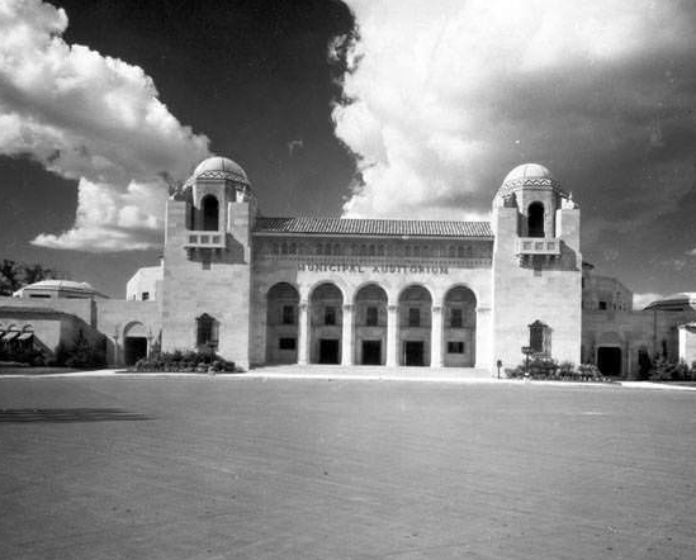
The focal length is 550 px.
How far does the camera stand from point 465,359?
42.1 meters

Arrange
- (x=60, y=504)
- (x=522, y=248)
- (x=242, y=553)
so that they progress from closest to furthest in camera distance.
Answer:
(x=242, y=553), (x=60, y=504), (x=522, y=248)

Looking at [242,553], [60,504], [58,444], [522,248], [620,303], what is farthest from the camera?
[620,303]

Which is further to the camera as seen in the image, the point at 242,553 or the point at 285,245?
the point at 285,245

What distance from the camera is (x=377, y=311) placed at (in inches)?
1679

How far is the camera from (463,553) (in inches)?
228

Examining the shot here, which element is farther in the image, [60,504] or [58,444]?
[58,444]

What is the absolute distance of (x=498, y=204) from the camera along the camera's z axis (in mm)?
40721

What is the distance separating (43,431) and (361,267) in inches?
1170

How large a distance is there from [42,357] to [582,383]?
35795 mm

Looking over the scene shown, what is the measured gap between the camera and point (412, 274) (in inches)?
1602

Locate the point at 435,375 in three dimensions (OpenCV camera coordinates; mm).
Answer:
(5818, 6317, 36281)

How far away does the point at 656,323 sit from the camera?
40.8 meters

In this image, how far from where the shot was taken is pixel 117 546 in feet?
19.5

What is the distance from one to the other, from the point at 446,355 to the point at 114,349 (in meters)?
25.4

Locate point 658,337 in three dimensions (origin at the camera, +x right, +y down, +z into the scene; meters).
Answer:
(23.39, 4.33, 40.65)

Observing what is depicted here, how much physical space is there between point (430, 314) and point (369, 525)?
36.4 metres

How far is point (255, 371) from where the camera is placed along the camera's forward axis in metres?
37.7

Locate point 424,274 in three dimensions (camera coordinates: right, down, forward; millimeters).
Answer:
(5689, -435, 40701)

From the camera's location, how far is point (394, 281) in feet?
133

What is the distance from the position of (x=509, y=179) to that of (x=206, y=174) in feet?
76.1

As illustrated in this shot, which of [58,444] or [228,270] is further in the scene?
[228,270]

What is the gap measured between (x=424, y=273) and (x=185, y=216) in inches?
712
